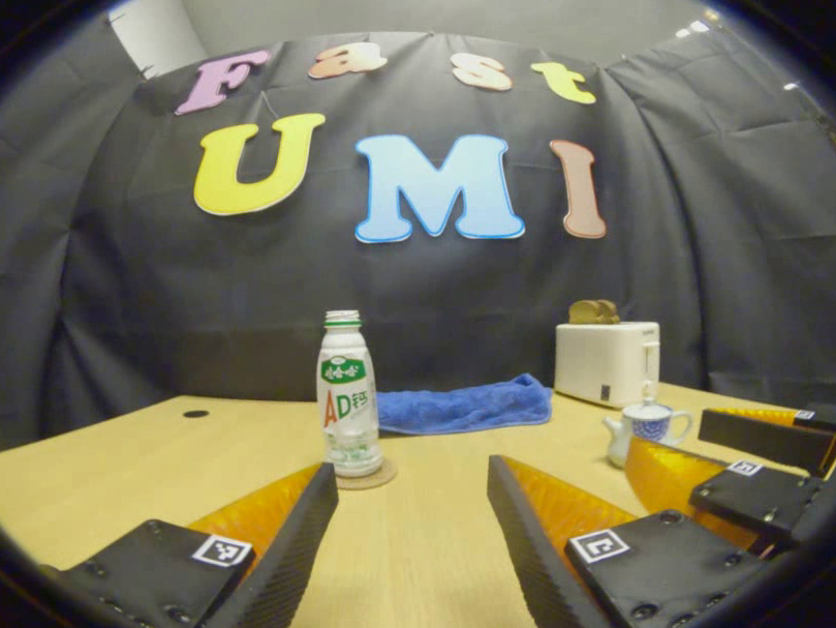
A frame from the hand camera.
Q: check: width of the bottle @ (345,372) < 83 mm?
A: yes
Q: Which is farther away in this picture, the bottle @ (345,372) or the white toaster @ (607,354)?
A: white toaster
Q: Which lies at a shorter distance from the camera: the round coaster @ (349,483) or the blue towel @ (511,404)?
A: round coaster
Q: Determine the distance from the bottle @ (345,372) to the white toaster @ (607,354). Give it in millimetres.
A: 466
